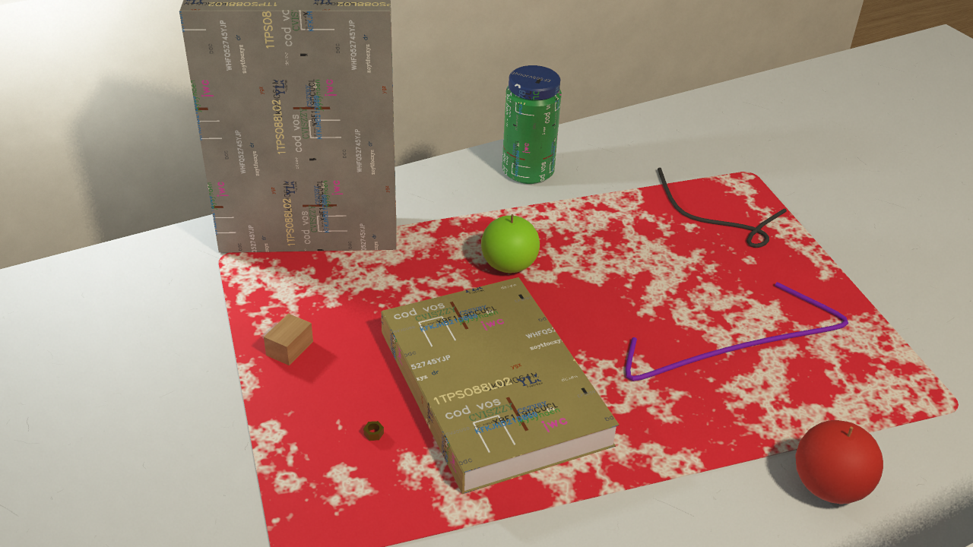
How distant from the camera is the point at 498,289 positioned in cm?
108.1

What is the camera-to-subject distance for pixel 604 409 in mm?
955

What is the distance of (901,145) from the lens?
138.3 centimetres

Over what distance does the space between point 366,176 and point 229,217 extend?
0.16 meters

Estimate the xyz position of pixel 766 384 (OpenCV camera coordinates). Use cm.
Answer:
(27.5, 10.9, 102.9)

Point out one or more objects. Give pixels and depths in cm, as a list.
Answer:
- block (288, 339): 101.9 cm
- jar (531, 124): 122.4 cm

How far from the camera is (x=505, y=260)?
3.659ft

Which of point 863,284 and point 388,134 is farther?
point 863,284

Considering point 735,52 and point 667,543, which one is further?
point 735,52

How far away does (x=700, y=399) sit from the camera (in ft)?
3.31

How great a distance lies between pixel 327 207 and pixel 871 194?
66.8cm

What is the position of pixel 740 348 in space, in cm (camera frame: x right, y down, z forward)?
(25.9, 7.6, 106.4)

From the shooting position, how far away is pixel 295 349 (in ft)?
3.37

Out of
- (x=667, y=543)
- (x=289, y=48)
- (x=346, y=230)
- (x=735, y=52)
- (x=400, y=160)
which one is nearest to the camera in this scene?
(x=667, y=543)

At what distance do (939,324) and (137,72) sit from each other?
0.96m

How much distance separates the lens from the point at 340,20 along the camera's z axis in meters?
0.99

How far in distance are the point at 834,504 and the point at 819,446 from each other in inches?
2.57

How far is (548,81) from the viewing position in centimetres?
121.3
